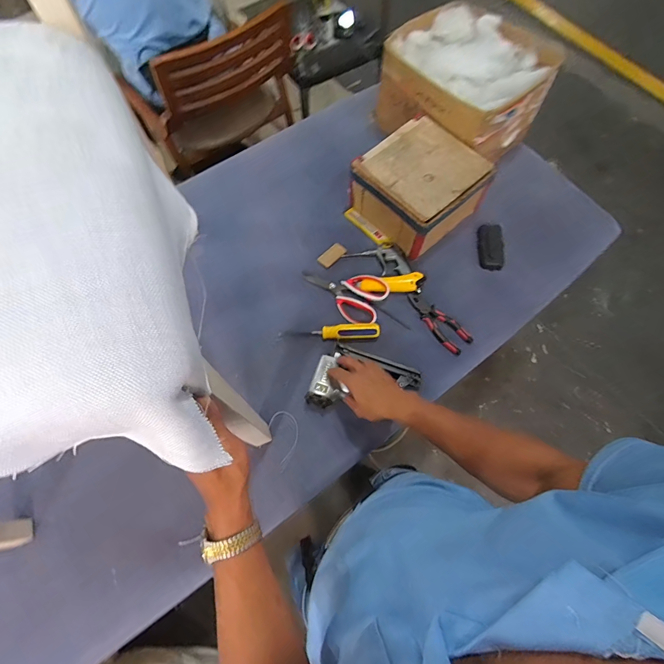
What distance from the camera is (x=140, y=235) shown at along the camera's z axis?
0.970 feet

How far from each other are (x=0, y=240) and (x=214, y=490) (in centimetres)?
26.8

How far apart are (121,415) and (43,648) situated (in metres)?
0.665

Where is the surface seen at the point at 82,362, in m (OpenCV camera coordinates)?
(-0.168, 0.020, 0.248)

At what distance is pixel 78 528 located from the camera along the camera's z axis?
63.6 centimetres

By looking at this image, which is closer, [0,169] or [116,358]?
[116,358]

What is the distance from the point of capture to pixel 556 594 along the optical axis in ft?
0.637

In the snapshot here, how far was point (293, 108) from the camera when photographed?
1.659 meters

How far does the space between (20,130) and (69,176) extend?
6.5 centimetres

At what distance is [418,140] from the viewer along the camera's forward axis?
2.674 feet

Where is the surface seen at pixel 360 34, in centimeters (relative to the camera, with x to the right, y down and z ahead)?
(13.2, -139.1, 172.1)

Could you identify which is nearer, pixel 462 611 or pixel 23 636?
pixel 462 611

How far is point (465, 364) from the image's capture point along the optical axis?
733 millimetres

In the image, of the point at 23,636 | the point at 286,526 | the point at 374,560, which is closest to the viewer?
the point at 374,560

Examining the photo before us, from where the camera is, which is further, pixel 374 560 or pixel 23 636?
pixel 23 636

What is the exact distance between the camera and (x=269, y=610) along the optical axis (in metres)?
0.345

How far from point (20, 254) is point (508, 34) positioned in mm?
1030

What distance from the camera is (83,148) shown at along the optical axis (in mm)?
311

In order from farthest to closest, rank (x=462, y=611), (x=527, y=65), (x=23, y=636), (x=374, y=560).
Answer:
1. (x=527, y=65)
2. (x=23, y=636)
3. (x=374, y=560)
4. (x=462, y=611)

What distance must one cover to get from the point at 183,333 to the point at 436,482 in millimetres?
417

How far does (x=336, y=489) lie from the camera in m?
1.322

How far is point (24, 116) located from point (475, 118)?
2.374 ft

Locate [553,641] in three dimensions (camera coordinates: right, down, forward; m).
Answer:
(0.113, 0.158, 0.187)
